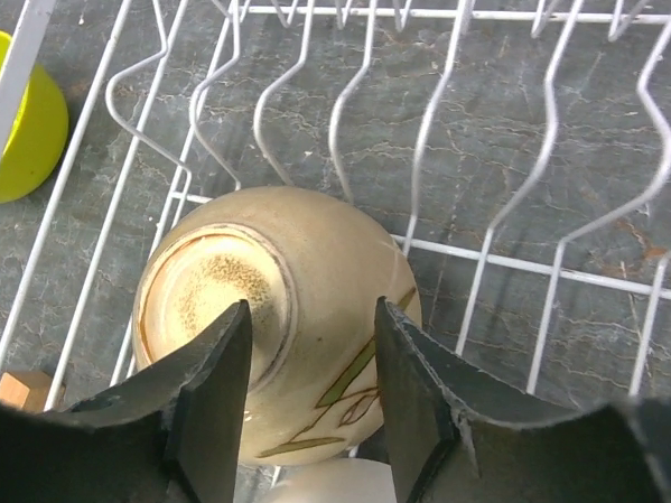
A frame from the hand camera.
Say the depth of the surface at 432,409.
0.069 meters.
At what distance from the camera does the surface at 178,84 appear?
0.303 meters.
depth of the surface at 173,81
0.305 meters.
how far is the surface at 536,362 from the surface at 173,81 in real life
0.263 meters.
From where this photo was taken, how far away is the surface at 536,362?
0.204 meters.
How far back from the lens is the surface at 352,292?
0.159 meters.
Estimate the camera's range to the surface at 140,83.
0.315 meters.
